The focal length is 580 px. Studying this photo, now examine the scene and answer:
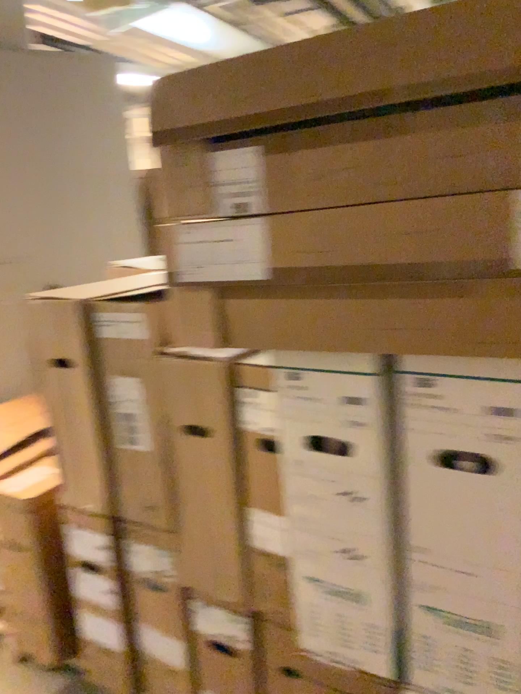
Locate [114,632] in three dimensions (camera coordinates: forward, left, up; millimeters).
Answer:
(1811, 456, -917)

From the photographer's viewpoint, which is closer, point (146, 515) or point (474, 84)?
point (474, 84)

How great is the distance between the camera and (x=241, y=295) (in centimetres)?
96

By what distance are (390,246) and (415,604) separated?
0.61 metres

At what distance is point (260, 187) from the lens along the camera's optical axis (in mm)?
885

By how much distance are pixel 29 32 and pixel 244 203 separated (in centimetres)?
312

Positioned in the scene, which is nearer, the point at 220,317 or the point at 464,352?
the point at 464,352

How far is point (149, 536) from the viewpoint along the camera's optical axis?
5.40 feet

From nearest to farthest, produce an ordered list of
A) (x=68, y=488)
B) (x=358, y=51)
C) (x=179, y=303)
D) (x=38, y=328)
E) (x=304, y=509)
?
1. (x=358, y=51)
2. (x=304, y=509)
3. (x=179, y=303)
4. (x=68, y=488)
5. (x=38, y=328)

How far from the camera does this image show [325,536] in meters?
1.05

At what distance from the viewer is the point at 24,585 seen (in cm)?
205

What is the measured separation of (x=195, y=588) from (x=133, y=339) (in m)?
0.71

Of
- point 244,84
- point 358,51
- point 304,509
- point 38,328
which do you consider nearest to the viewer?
point 358,51

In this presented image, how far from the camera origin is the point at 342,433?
0.99 metres

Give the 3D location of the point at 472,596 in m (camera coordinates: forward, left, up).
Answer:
(0.93, -0.34, -0.41)

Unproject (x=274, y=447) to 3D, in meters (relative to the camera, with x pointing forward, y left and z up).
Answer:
(1.29, -0.03, -0.24)

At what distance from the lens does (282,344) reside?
928mm

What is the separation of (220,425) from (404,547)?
0.56 metres

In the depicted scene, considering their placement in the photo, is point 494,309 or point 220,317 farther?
point 220,317

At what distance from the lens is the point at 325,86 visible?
0.79 metres

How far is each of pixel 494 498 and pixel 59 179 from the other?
324cm

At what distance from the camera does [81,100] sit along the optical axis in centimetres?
352

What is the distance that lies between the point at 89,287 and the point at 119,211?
7.09 ft
